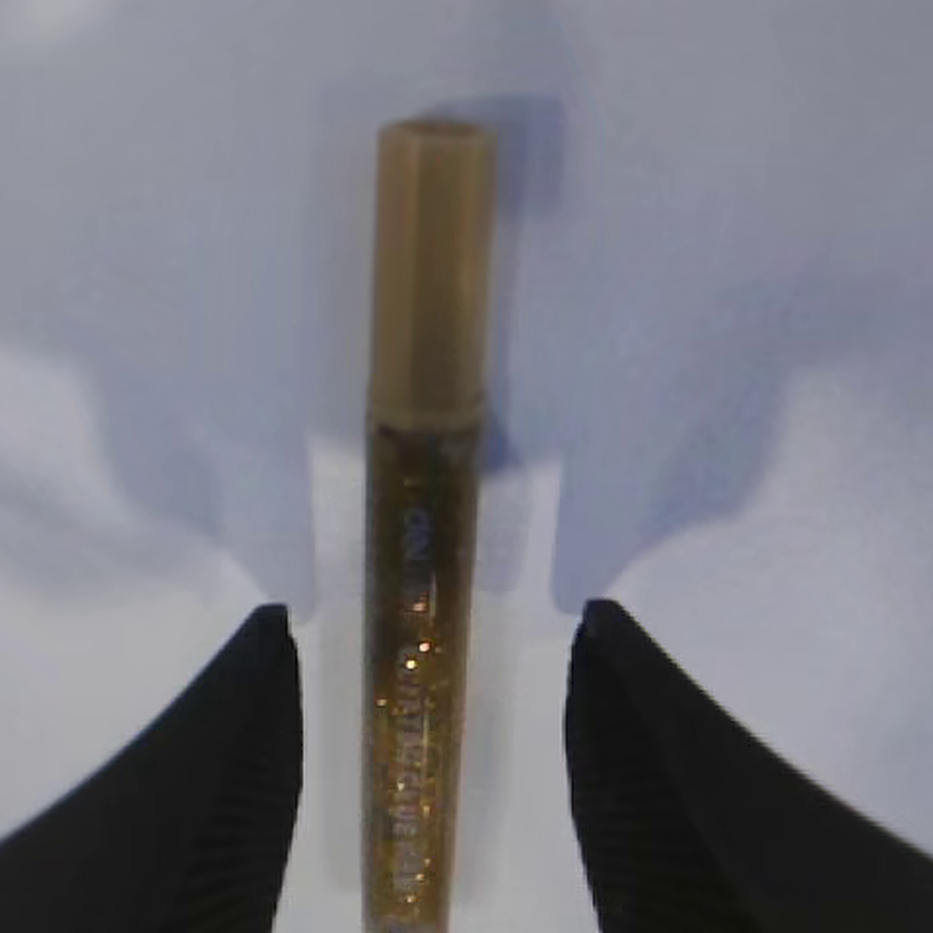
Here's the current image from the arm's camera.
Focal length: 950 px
How far up or down in the gripper frame must the TCP shift to be aligned with the glitter glue?

Up 0.005m.

What is the lateral distance, with direction, from the gripper tips to the glitter glue?

Left 0.001m.

What's the z-distance of the glitter glue from the camera?

0.121m.

